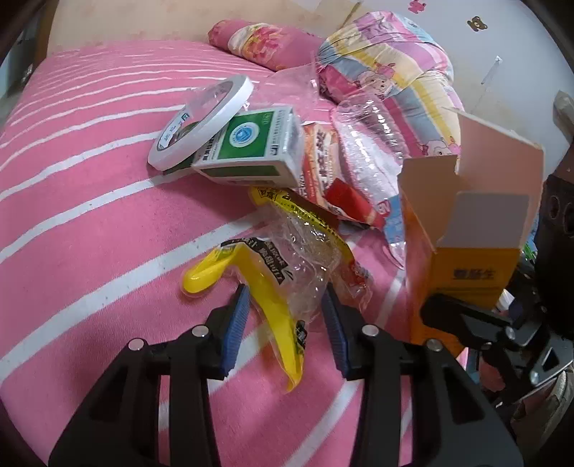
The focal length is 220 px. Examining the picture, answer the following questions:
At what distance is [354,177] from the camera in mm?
229

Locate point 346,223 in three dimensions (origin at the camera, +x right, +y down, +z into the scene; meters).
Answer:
(0.063, -0.011, 0.222)

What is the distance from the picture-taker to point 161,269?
11.2 cm

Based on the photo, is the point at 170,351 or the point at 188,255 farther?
the point at 188,255

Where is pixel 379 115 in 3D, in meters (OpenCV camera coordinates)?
(0.103, -0.129, 0.199)

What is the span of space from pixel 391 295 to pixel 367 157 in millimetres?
151

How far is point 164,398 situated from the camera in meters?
0.071

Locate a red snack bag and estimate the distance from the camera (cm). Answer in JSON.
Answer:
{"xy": [323, 168], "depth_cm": 19.3}

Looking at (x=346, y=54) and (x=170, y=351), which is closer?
(x=170, y=351)

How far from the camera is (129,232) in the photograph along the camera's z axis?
4.45 inches

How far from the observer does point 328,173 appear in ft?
0.665

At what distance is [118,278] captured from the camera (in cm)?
9.5

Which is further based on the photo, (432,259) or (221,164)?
(221,164)

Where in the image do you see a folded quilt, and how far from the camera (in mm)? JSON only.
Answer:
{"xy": [387, 72], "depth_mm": 426}

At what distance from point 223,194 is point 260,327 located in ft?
0.342

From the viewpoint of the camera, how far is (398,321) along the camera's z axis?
16.8 cm

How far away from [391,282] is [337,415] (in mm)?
138

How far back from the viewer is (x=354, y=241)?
21.0 centimetres

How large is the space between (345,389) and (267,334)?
6.4 centimetres

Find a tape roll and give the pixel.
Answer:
[201, 119]
